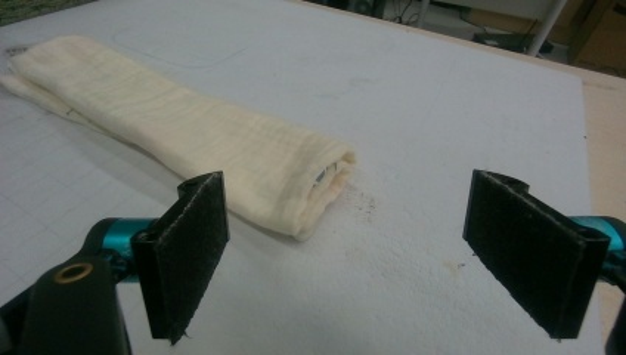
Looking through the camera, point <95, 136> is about 23 cm away.
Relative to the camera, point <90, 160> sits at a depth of 22 cm.
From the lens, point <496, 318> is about 15 cm away.
